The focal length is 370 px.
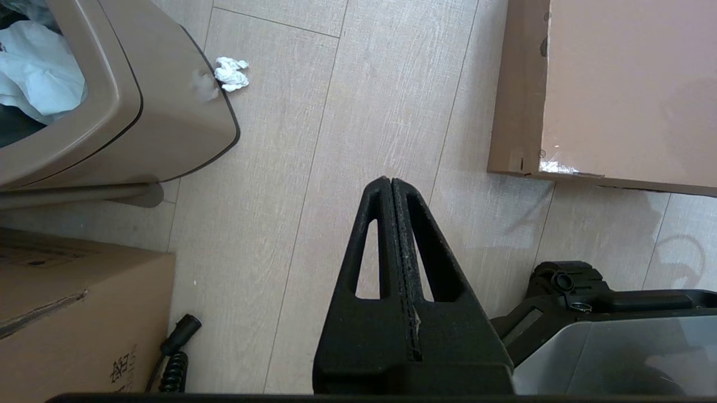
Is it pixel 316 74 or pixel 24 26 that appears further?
pixel 316 74

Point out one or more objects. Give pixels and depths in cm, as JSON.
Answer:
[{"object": "shoebox", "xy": [628, 83], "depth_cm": 47.2}]

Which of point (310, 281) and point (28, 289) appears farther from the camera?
point (310, 281)

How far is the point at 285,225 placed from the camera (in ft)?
2.15

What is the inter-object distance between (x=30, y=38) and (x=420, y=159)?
528mm

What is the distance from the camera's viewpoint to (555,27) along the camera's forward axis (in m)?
0.47

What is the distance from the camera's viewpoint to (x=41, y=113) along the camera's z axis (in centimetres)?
36.8

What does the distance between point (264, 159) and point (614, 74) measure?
1.756ft

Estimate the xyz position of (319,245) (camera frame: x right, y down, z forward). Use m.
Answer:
(-0.072, 0.071, 0.663)

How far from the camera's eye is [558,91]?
468 millimetres

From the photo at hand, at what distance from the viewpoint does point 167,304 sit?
660mm

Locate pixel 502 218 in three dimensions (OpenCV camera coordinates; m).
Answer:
(0.260, 0.022, 0.658)

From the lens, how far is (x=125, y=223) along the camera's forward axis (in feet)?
2.13

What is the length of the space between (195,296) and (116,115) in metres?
0.46

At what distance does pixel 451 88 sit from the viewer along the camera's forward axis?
634 millimetres

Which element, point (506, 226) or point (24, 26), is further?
point (506, 226)

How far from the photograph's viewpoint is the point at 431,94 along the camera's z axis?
0.63 m

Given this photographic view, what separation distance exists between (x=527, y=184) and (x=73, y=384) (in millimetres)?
736
